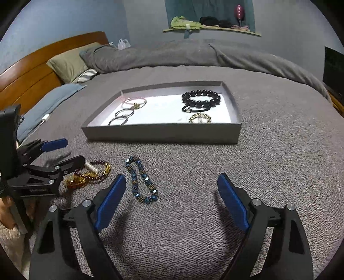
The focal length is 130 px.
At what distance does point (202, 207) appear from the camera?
4.61 inches

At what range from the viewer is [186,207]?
0.398 feet

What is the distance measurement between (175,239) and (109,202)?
0.220ft

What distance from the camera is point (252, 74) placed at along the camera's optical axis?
1.460 ft

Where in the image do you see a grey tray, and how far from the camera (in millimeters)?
[163, 135], 194 millimeters

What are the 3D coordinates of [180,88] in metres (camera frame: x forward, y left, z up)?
(0.324, -0.028, 0.137)

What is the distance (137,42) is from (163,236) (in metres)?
2.620

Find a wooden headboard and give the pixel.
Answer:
[28,73]

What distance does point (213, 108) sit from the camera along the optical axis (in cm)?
25.7

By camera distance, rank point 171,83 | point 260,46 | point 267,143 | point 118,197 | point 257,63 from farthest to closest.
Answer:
point 260,46 > point 257,63 > point 171,83 > point 267,143 > point 118,197

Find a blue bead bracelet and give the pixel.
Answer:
[142,181]

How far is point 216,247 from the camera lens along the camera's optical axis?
8.1 cm

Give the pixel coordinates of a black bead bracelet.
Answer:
[201,99]

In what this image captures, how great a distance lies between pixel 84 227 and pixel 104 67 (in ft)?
3.620

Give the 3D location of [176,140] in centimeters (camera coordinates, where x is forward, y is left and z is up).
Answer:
(19.6, -0.9, 0.2)

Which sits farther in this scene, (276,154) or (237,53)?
(237,53)

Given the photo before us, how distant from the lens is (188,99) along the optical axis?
0.920 ft

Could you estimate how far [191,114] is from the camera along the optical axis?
252 millimetres

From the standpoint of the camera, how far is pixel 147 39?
5.872ft

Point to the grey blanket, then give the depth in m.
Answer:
[268,172], 0.128 m

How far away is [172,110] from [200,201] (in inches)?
7.89

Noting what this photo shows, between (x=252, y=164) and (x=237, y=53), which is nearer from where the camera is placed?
(x=252, y=164)
